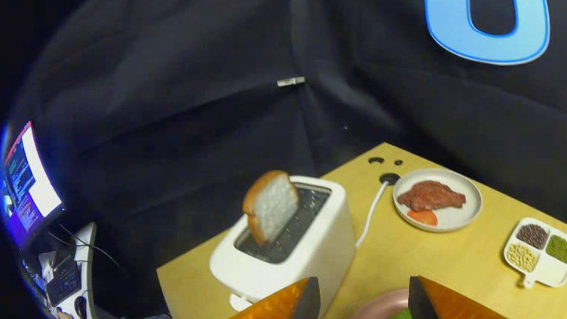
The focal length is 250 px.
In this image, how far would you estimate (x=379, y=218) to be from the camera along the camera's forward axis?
1.487 ft

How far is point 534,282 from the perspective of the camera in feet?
0.626

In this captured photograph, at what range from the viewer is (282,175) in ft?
1.096

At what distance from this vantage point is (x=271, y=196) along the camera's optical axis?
0.310 m

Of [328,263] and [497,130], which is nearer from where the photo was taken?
[328,263]

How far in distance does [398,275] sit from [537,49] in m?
0.556

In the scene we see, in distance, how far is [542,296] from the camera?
0.159 meters

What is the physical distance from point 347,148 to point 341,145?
0.033 meters

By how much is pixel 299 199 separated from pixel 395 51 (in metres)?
0.525

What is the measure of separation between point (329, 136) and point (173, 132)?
594 millimetres

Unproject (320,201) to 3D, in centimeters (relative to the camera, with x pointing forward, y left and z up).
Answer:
(32.0, -4.7, -6.4)

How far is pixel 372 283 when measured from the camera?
330 millimetres

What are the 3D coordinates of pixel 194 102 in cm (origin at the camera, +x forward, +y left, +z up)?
(75.9, 30.5, 21.1)

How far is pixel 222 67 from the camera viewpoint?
75.7 centimetres

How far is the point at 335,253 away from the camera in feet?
1.018

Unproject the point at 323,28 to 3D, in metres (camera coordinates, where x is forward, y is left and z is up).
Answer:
(0.742, -0.091, 0.523)

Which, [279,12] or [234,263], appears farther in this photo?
[279,12]

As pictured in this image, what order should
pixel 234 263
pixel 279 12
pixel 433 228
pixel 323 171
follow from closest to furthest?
1. pixel 234 263
2. pixel 433 228
3. pixel 279 12
4. pixel 323 171

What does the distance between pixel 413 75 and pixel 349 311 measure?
2.061 ft

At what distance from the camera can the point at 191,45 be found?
67.8 centimetres

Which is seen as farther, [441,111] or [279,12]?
[279,12]

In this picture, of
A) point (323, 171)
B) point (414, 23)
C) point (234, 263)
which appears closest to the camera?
point (234, 263)

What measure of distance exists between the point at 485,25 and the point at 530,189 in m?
0.450
